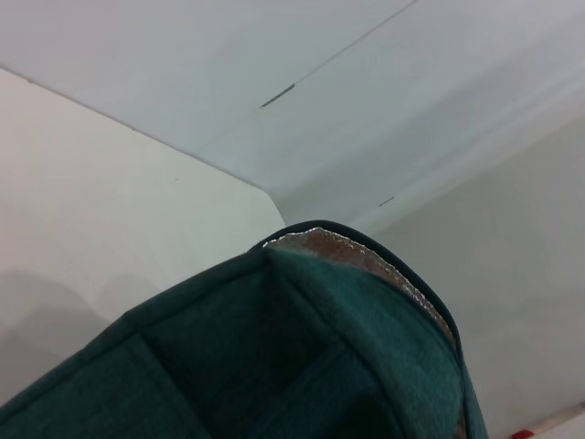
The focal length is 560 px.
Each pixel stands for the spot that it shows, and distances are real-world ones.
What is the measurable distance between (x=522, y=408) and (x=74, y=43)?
5.080ft

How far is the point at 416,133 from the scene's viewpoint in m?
0.972

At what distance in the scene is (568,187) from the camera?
1545 mm

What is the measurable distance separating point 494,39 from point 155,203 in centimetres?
53.3

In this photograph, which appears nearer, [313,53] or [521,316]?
[313,53]

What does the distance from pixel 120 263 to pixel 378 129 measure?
0.566 metres

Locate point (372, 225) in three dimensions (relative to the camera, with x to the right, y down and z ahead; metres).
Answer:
(0.230, 0.008, 1.493)

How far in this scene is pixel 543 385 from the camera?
5.083 feet

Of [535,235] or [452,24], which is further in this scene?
[535,235]

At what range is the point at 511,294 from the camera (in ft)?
5.135

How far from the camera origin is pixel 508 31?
29.94 inches

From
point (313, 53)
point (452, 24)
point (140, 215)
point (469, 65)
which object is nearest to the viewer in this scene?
point (140, 215)

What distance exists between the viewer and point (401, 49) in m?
0.658

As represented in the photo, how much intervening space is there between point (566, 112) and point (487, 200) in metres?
0.307

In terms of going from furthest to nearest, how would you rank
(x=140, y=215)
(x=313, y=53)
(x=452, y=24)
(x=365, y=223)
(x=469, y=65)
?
(x=365, y=223)
(x=469, y=65)
(x=452, y=24)
(x=313, y=53)
(x=140, y=215)

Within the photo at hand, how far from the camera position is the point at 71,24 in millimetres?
384

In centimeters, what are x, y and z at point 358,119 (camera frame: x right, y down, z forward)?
(10.1, -14.6, 78.6)

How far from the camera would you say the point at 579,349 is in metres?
1.533

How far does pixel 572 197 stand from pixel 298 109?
1.168 meters

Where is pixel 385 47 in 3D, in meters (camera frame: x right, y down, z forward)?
(0.111, -0.198, 0.630)

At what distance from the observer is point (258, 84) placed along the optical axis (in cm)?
57.0

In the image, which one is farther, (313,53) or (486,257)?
(486,257)

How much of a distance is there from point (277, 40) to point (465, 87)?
1.516ft
